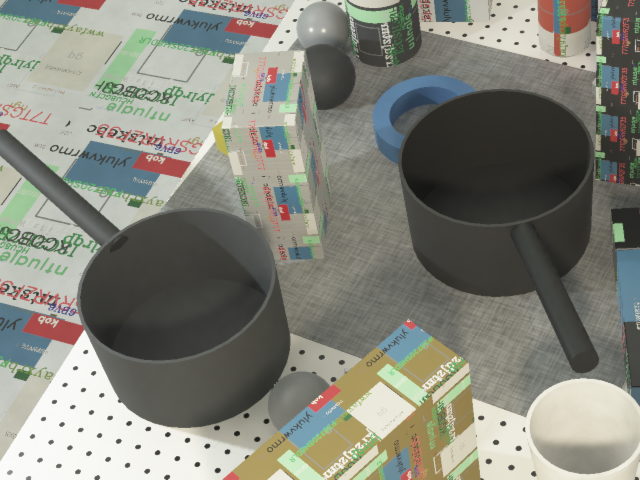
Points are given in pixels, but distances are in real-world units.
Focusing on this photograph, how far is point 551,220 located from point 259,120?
259 mm

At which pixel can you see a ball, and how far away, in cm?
[330, 75], 137.2 cm

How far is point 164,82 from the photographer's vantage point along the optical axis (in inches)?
106.55

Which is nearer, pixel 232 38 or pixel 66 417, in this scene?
pixel 66 417

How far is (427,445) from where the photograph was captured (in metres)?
1.006

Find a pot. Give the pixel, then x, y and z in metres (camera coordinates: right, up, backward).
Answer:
(174,305), at (-0.133, -0.060, -1.268)

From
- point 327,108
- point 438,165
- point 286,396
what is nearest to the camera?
point 286,396

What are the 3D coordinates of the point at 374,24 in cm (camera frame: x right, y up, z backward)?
(5.5, 21.8, -140.4)

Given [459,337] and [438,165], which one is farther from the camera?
[438,165]

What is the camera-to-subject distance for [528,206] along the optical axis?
1287 mm

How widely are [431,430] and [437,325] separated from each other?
0.742 ft

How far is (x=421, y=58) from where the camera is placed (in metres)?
1.453

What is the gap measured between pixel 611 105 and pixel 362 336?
0.300 m

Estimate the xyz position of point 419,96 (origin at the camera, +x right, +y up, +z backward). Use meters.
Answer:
(0.100, 0.144, -1.395)

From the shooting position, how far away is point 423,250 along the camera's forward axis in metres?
1.237

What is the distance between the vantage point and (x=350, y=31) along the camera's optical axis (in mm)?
1441

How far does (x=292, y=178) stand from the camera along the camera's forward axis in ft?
3.962

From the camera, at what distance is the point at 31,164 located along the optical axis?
125.6 centimetres

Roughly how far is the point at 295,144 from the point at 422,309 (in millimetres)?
188
